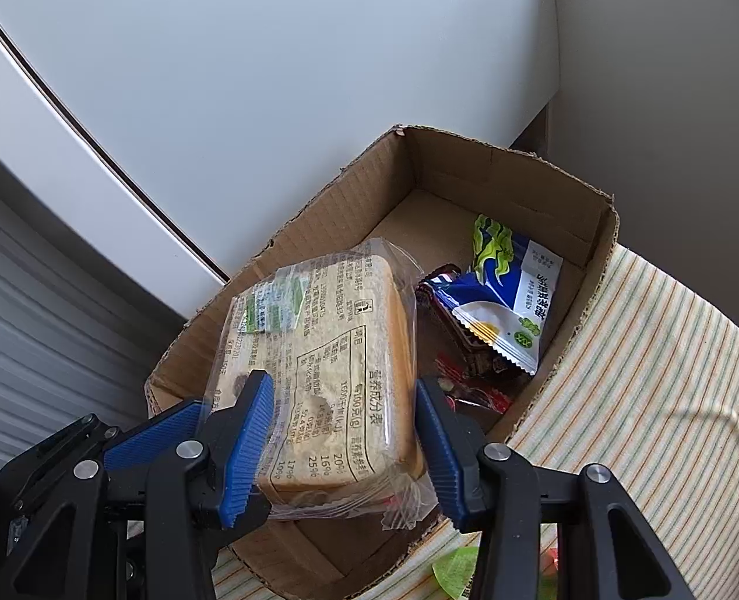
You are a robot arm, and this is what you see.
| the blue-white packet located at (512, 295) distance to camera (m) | 0.18 |
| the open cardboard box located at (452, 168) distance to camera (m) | 0.24 |
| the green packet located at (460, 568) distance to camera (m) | 0.14 |
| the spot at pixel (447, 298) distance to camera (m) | 0.17 |
